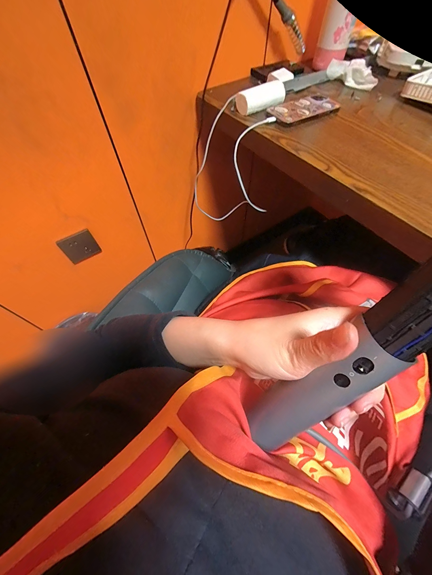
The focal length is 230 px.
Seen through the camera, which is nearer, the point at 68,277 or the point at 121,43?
the point at 121,43

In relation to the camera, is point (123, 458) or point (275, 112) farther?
point (275, 112)

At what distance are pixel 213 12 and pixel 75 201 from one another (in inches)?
19.26

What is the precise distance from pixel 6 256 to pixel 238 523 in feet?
2.210

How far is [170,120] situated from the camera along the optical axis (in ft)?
1.719

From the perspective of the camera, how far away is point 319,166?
0.373 m

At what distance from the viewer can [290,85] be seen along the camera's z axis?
19.92 inches

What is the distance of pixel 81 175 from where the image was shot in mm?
543

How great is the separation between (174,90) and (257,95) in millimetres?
177

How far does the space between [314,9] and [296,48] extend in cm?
8.5

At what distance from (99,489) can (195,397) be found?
72 mm

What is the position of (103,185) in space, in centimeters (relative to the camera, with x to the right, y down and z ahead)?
(-29.7, -27.0, 61.8)

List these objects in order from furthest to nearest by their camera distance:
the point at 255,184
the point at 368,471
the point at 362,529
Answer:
the point at 255,184 > the point at 368,471 > the point at 362,529

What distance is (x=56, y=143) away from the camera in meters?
0.426

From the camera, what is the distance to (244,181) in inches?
32.03

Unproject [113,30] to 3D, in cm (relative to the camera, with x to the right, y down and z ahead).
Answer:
(-16.0, -40.0, 36.3)

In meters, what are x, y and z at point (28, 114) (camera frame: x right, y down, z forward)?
(-0.268, -0.248, 0.334)

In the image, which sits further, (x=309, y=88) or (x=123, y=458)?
(x=309, y=88)

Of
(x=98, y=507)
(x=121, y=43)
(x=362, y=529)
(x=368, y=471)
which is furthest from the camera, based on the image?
(x=121, y=43)

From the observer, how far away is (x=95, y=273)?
0.784m

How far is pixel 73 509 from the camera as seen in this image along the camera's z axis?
95mm

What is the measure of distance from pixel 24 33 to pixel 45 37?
0.059 meters

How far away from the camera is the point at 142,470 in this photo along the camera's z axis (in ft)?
0.389
